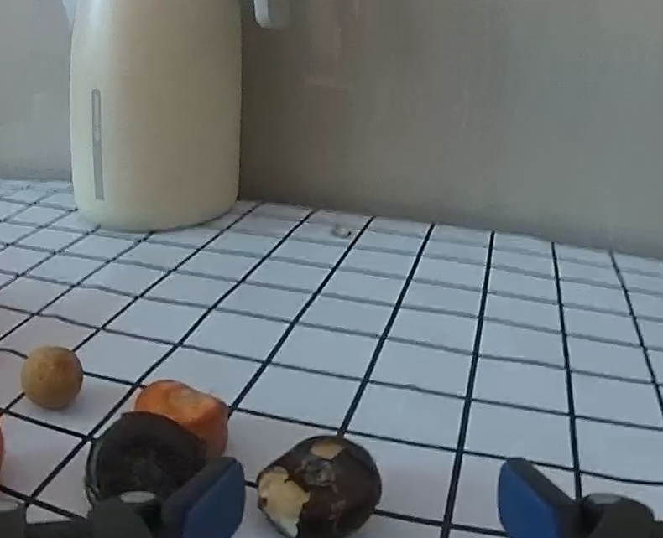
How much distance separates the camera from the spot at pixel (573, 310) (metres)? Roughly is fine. 0.36 metres
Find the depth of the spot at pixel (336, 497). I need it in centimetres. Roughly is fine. 18 centimetres
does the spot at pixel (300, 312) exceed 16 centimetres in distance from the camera Yes
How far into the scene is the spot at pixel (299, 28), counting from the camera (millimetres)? 481 millimetres
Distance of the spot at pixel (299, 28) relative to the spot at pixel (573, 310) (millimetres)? 305 millimetres
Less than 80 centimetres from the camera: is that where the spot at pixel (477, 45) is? Yes
